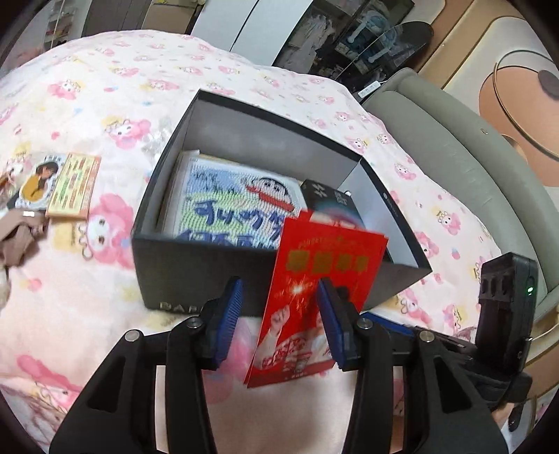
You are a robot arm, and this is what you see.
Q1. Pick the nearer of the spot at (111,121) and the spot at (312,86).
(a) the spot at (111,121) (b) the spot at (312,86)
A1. (a)

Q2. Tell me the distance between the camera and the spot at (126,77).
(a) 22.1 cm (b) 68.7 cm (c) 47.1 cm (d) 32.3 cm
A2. (d)

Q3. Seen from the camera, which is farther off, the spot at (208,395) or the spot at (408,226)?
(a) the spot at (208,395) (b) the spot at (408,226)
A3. (b)

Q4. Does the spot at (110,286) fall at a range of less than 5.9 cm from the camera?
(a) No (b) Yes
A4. (a)

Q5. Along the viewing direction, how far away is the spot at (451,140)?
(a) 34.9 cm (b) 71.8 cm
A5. (b)

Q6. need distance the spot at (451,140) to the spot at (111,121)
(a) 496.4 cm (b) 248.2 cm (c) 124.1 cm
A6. (c)

